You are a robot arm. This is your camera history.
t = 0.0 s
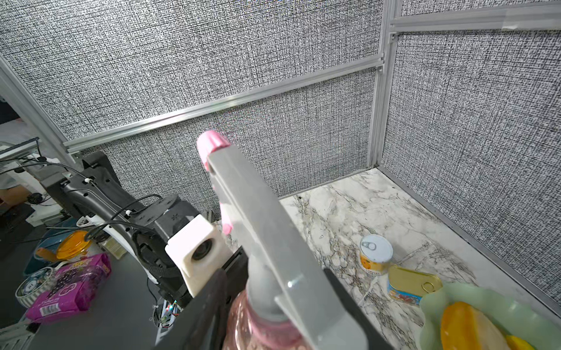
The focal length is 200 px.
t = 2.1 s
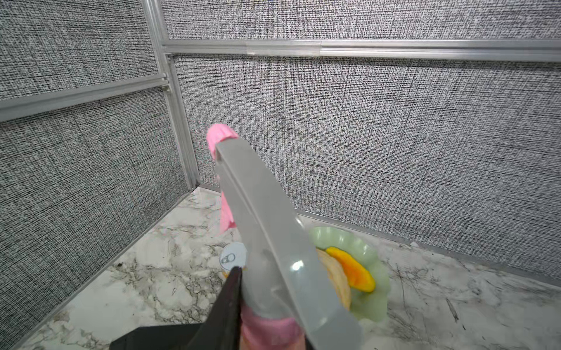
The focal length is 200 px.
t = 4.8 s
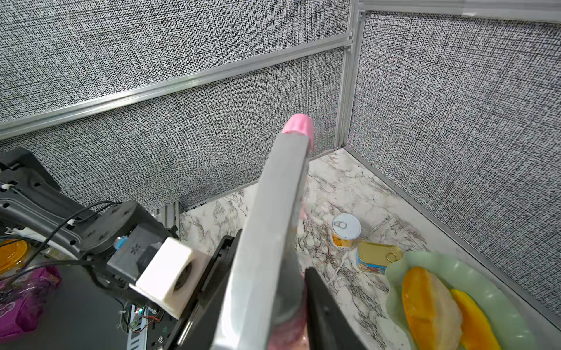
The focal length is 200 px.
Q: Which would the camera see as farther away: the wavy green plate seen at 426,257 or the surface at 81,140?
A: the surface at 81,140
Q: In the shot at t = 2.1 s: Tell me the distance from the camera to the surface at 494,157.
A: 0.409 m
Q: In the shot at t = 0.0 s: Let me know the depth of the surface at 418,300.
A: 0.419 m
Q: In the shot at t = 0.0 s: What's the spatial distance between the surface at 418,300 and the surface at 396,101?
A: 0.568 m
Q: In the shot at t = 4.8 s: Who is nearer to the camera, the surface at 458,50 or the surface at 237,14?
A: the surface at 458,50
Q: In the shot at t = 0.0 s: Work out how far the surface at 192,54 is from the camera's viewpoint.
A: 0.548 m
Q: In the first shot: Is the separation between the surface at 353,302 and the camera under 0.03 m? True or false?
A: false
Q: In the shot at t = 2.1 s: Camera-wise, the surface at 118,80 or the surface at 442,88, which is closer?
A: the surface at 442,88
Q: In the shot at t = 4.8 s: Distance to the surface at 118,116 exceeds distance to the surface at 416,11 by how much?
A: 0.074 m
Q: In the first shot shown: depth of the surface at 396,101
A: 0.686 m
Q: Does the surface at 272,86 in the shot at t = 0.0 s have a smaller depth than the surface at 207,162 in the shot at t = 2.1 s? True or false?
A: true
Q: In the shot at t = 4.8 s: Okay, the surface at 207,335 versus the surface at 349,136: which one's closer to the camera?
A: the surface at 207,335
